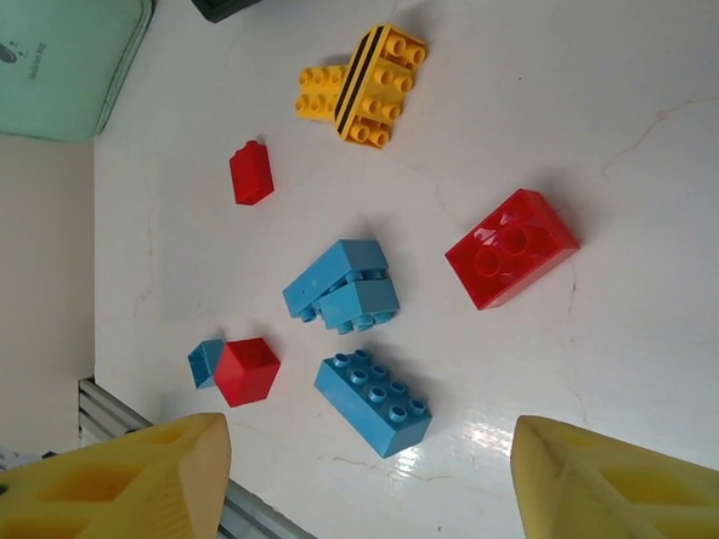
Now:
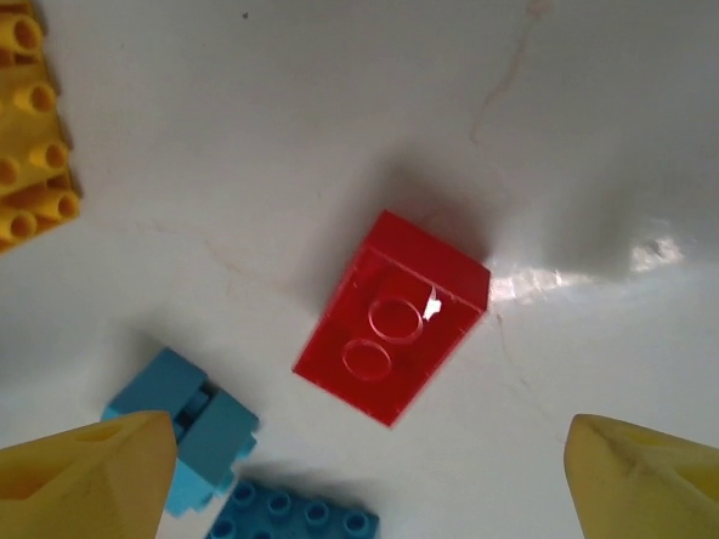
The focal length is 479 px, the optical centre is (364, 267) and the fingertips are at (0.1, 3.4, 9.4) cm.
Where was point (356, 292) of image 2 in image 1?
[499, 220]
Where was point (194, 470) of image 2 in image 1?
[357, 294]
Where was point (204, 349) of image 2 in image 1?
[397, 249]
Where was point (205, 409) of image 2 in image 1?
[377, 280]
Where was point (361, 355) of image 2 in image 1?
[485, 258]
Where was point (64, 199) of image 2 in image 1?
[382, 135]
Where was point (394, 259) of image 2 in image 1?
[528, 203]
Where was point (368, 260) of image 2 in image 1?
[515, 202]
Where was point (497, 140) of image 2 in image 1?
[616, 176]
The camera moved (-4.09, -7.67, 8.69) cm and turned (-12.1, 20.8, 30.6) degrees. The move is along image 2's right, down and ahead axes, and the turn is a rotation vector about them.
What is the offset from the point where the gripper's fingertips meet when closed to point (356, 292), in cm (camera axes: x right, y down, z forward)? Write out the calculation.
Match in image 1: (499, 220)
Lens distortion: small
Corrected for the turn = (499, 220) rotated by (12.1, -20.8, -30.6) degrees = (260, 101)
Parallax in y = 101 − 292 = -191 px
Pixels from centre = 101 − 267 = -166 px
Depth = (focal length × move down − pixels from centre × move ahead) ÷ parallax = (479 × (-7.67) − (-166) × 8.69) ÷ (-191) = (-3673.93 − (-1442.54)) ÷ (-191) = -2231.39 ÷ (-191) = 11.7 cm
Right of the camera = (x − centre x) × depth ÷ focal length = (356 − 364) × 11.7 ÷ 479 = -0.2 cm
Down from the camera = (y − centre y) × depth ÷ focal length = (292 − 267) × 11.7 ÷ 479 = 0.6 cm
Offset = (right, down, depth) − fingertips = (-0.2, 0.6, 11.7) − (0.1, 3.4, 9.4) = (-0.3, -2.8, 2.3) cm
Between the fingers? no
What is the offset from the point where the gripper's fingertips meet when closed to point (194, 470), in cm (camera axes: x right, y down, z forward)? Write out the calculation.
Match in image 1: (357, 294)
Lens distortion: small
Corrected for the turn = (357, 294) rotated by (12.1, -20.8, -30.6) degrees = (170, 243)
Parallax in y = 243 − 470 = -227 px
Pixels from centre = 243 − 267 = -24 px
Depth = (focal length × move down − pixels from centre × move ahead) ÷ parallax = (479 × (-7.67) − (-24) × 8.69) ÷ (-227) = (-3673.93 − (-208.56)) ÷ (-227) = -3465.37 ÷ (-227) = 15.3 cm
Right of the camera = (x − centre x) × depth ÷ focal length = (194 − 364) × 15.3 ÷ 479 = -5.4 cm
Down from the camera = (y − centre y) × depth ÷ focal length = (470 − 267) × 15.3 ÷ 479 = 6.5 cm
Offset = (right, down, depth) − fingertips = (-5.4, 6.5, 15.3) − (0.1, 3.4, 9.4) = (-5.5, 3.1, 5.9) cm
Between the fingers? no
